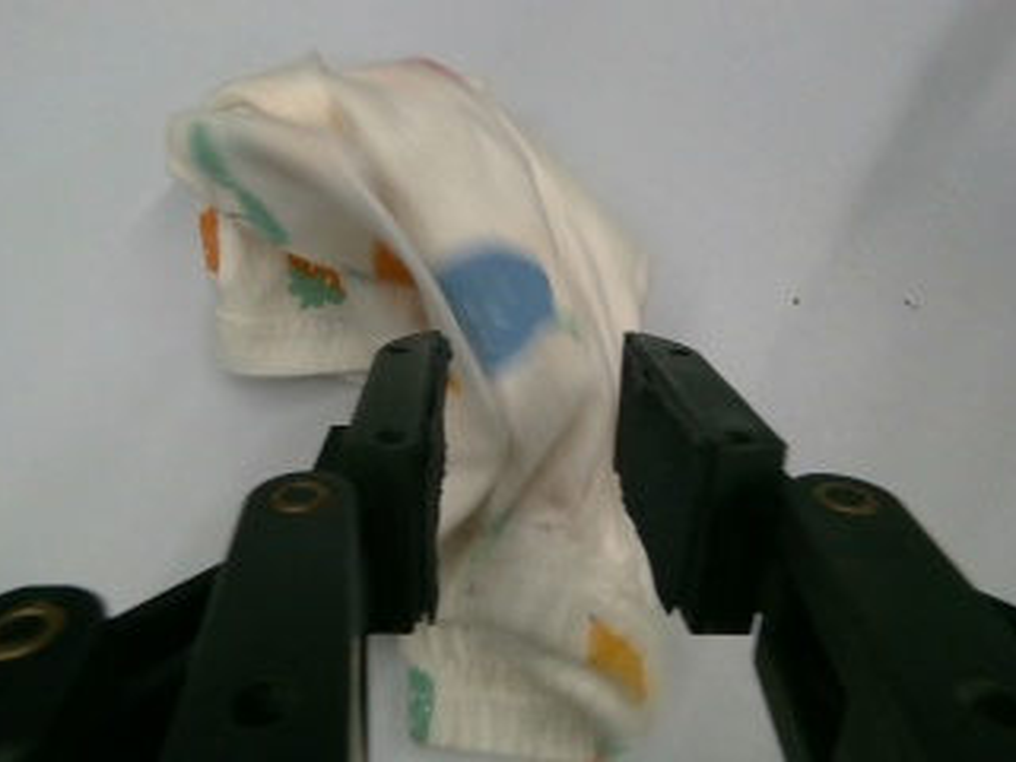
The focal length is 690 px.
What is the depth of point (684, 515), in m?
0.082
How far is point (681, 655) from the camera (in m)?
0.173
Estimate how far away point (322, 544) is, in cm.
6.7
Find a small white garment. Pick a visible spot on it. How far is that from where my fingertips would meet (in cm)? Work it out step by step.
Where the fingertips would meet: at (544, 393), depth ≈ 11.2 cm
Small white garment: at (395, 220), depth ≈ 15.6 cm
Ahead = object depth - fingertip depth = 15.6 - 11.2 = 4.4 cm
Right of the fingertips ≈ -3.0 cm
Down from the fingertips ≈ -3.8 cm
Total distance = √(ahead² + right² + down²) = √(4.4² + (-3.0)² + (-3.8)²) = 6.5 cm
